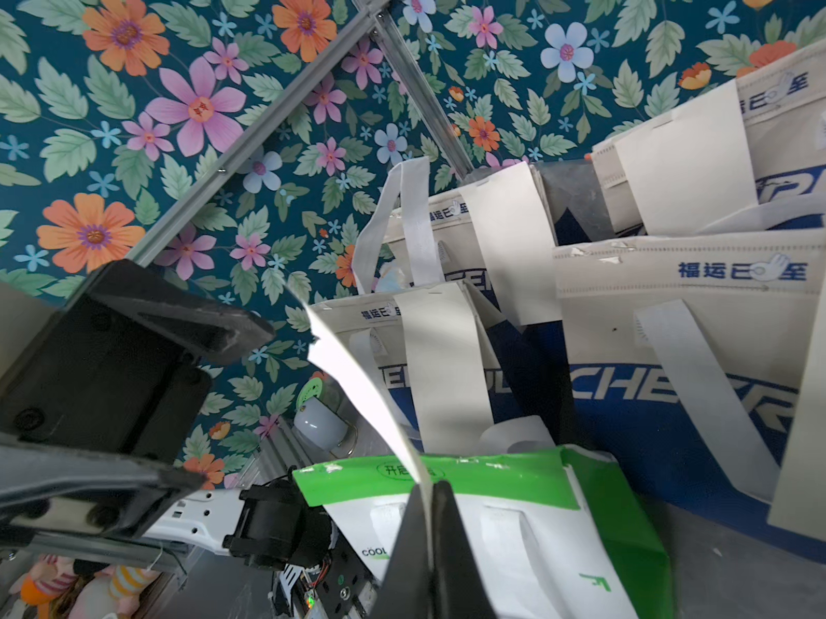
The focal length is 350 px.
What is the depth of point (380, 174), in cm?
80.5
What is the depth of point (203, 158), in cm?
58.9
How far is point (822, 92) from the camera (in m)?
0.21
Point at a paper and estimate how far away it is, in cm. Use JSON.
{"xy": [684, 154], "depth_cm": 24.3}
